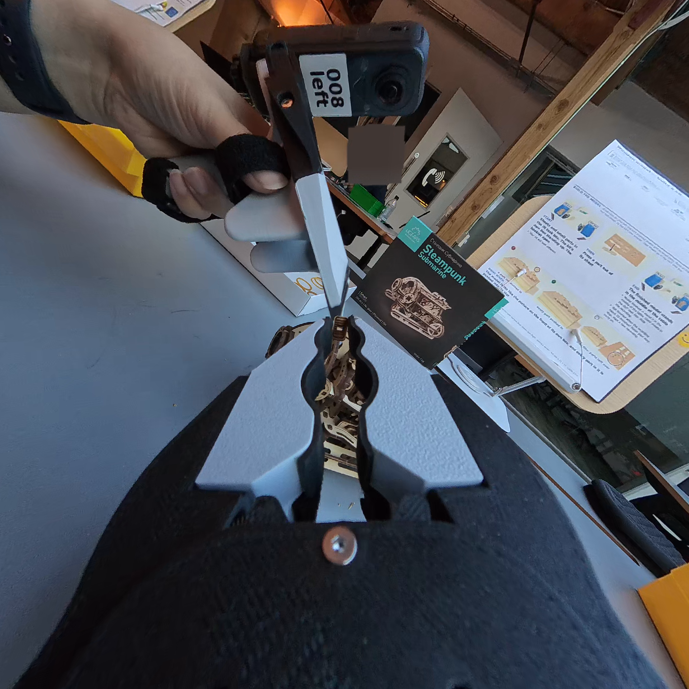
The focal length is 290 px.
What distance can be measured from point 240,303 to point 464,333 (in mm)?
349

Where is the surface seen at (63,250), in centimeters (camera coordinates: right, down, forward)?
(-20.4, -6.8, 21.0)

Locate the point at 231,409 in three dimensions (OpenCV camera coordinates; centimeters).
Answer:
(-3.2, 1.9, 8.3)

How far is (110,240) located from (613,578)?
2.298 ft

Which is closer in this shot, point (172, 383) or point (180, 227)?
point (172, 383)

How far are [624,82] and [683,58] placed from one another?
0.390 m

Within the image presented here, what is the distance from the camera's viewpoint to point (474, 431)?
7.6 cm

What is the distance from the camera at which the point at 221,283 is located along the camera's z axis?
1.006ft

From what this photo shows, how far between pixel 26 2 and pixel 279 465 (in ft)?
0.808

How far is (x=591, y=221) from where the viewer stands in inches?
18.85

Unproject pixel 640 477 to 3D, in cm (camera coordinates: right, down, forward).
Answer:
(382.2, 171.5, 373.0)

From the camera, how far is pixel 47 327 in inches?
6.50

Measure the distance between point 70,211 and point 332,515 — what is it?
0.320m

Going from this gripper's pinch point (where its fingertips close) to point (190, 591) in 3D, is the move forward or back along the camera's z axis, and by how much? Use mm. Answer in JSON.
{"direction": "back", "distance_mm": 108}

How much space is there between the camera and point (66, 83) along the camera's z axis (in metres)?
0.158

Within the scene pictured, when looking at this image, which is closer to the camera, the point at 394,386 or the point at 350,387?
the point at 394,386

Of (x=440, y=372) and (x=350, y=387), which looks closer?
(x=350, y=387)

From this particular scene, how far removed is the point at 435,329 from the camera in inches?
19.14

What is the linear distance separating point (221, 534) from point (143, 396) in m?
0.154

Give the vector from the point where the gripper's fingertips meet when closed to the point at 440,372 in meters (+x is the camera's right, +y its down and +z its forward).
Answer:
(0.182, 0.066, 0.392)

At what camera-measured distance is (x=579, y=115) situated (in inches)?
122.72

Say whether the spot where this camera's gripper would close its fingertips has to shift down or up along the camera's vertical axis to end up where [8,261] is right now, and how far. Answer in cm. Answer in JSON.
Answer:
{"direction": "up", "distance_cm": 3.8}

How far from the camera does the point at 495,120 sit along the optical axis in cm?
377.9

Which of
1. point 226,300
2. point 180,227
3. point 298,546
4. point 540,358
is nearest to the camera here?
point 298,546

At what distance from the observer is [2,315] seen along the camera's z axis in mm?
155

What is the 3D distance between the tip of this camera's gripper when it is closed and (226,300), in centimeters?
18.3

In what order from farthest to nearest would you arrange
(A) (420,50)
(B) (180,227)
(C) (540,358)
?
(C) (540,358), (B) (180,227), (A) (420,50)
